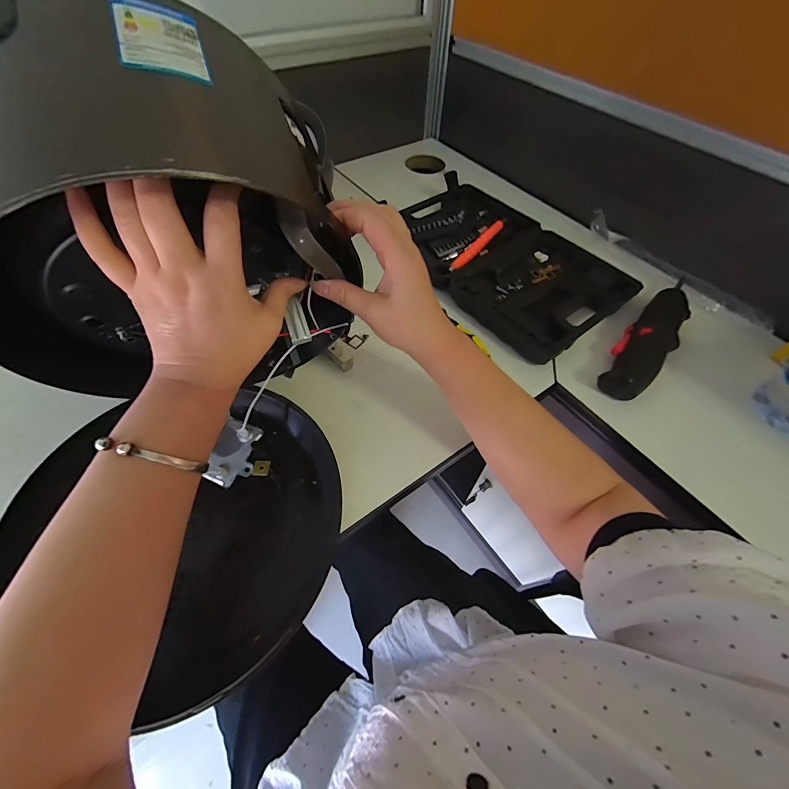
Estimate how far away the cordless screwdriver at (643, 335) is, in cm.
42.7
